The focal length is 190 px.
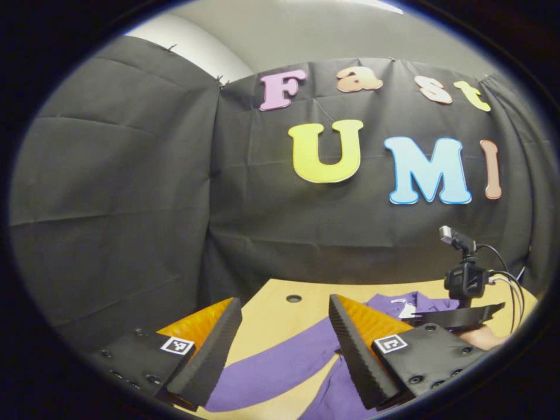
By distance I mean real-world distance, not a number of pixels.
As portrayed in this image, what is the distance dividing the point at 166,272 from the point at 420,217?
1.215m

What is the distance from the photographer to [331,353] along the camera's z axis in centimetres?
31.3

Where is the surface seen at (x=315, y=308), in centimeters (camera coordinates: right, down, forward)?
(11.8, 38.0, 54.2)

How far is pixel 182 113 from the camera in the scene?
89.6 cm

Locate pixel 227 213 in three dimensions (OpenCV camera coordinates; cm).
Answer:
(-29.4, 1.9, 102.2)

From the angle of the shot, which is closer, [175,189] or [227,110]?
[175,189]

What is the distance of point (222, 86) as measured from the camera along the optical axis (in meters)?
1.131

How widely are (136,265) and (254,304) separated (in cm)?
57.2

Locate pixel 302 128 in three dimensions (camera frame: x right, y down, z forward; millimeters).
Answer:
(110, -469, 851)

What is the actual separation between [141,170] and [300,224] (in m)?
0.822

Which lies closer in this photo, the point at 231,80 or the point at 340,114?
the point at 340,114

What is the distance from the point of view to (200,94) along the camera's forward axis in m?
1.003

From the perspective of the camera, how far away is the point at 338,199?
2.506 ft

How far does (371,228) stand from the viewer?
2.278ft

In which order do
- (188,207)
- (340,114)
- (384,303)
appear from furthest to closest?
(188,207)
(340,114)
(384,303)

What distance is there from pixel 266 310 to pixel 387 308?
407mm

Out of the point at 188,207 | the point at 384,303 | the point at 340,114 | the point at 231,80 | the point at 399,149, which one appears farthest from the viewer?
the point at 231,80

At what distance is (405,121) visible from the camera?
63.6 cm

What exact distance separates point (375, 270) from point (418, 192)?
414 mm

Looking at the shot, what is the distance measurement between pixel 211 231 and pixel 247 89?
1117 millimetres

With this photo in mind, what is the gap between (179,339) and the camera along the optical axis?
0.064m

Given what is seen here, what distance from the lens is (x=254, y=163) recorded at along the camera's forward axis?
38.02 inches

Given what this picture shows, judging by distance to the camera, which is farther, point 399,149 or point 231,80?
point 231,80
